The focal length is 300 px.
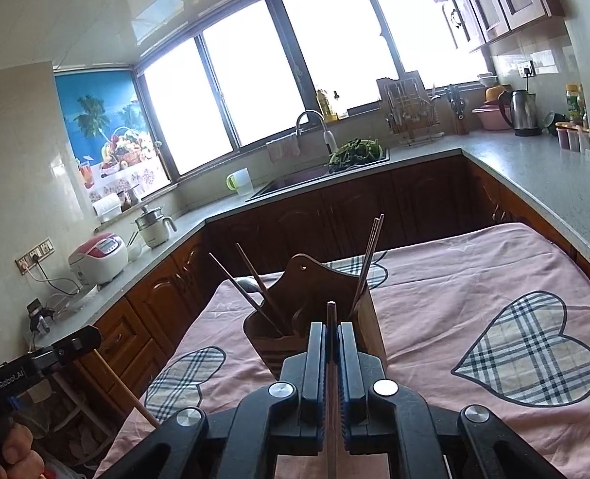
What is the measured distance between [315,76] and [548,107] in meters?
1.495

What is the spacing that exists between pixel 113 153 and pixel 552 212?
8.030 feet

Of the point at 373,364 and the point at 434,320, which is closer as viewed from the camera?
the point at 373,364

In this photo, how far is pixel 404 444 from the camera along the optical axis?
2.07 inches

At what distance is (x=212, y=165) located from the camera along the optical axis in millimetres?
2199

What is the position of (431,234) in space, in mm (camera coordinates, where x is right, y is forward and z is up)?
(662, 1356, 27)

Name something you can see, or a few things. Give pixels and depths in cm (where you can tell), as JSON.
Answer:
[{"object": "metal chopstick", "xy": [332, 430]}, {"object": "wooden holder", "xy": [321, 284], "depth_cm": 35.5}]

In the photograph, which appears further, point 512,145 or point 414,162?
point 414,162

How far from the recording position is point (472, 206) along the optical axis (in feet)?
3.856

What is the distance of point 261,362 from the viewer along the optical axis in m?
0.465

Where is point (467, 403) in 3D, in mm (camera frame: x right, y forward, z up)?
(191, 259, -186)

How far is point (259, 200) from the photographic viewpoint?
1547mm

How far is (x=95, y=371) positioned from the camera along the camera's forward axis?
2.837 feet

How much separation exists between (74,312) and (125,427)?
939mm

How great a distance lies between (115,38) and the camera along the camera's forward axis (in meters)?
1.491

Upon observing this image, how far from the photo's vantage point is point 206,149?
232.5 centimetres

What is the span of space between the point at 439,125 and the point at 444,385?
1.566m

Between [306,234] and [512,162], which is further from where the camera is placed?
[306,234]
